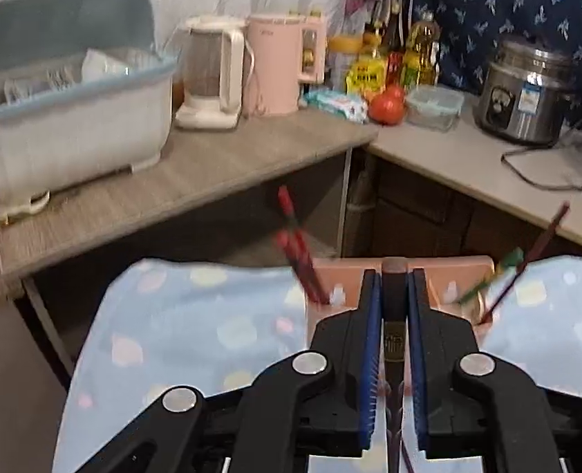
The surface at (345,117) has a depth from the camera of 0.995 m.
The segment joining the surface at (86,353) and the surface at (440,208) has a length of 0.842 m.
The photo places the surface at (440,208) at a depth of 0.996 m.
